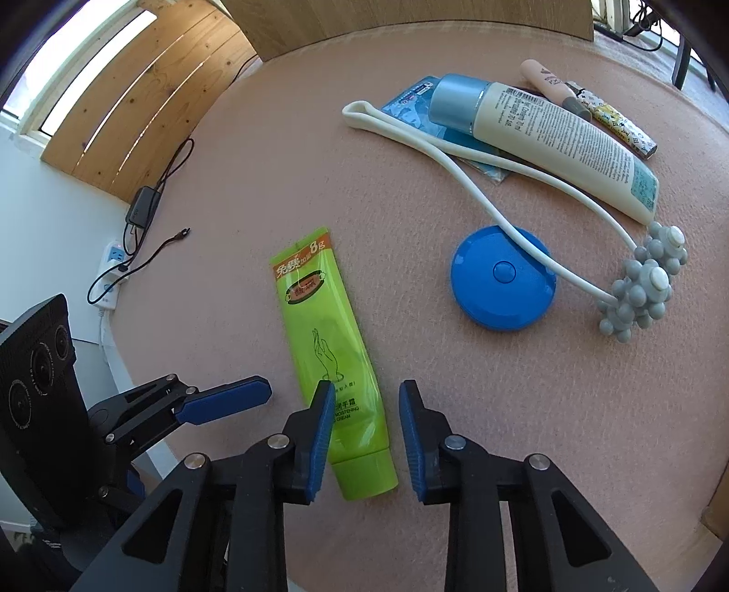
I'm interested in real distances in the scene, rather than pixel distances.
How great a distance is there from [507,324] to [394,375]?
5.9cm

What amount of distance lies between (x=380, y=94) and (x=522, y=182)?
0.151 meters

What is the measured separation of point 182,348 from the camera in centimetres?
21.7

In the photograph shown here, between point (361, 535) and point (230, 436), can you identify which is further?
point (230, 436)

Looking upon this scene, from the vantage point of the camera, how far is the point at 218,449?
0.176 m

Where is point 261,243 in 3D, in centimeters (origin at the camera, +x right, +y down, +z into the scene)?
(-7.8, -5.4, 19.6)

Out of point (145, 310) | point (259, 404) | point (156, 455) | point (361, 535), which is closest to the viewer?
point (361, 535)

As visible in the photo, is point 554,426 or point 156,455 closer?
point 554,426

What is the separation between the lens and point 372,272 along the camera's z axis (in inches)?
5.99

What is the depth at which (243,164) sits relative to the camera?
24.1 cm

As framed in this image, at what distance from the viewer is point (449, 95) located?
0.115m

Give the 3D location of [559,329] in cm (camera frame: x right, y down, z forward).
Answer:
(8.9, 0.6, 10.7)

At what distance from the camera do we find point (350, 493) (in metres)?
0.110

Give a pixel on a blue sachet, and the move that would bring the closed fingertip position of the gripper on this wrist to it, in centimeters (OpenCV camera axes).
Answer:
(410,103), offset (3.1, -19.0, 2.9)

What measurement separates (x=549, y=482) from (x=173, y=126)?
0.642m

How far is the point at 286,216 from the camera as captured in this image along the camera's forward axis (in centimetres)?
19.1

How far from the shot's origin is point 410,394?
0.354 feet

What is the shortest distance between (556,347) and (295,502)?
120 millimetres
